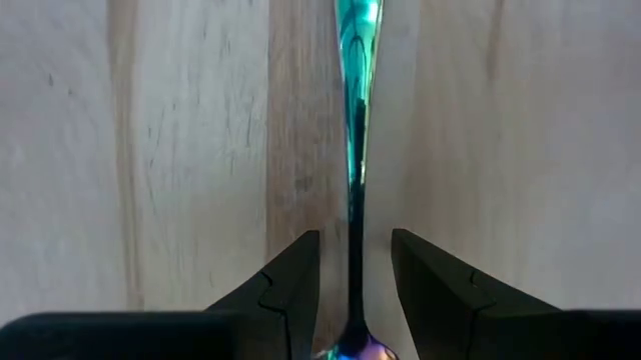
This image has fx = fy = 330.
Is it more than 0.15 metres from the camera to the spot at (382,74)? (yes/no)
No

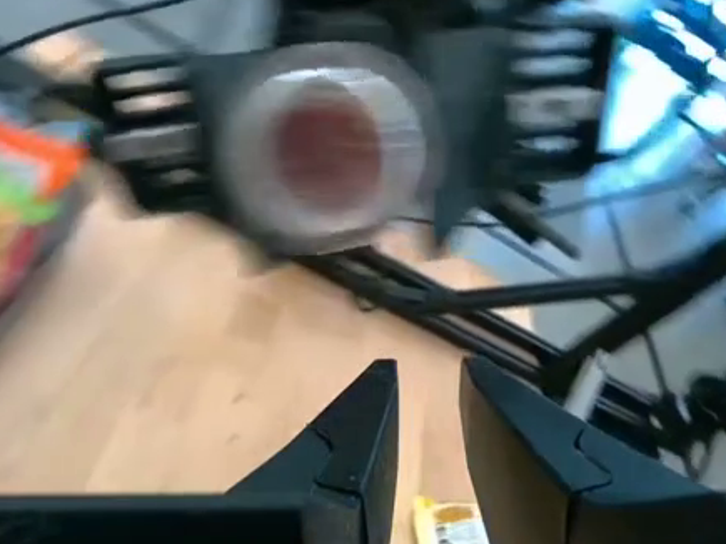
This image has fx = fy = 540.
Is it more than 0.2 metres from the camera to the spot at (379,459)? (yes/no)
No

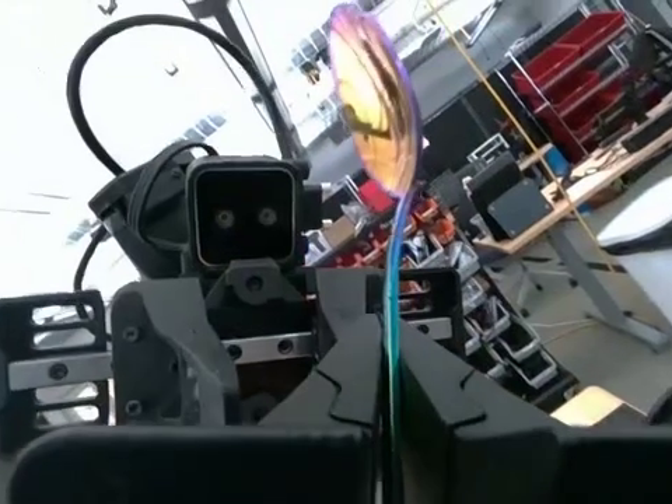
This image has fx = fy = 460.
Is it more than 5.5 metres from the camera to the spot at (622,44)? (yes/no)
No

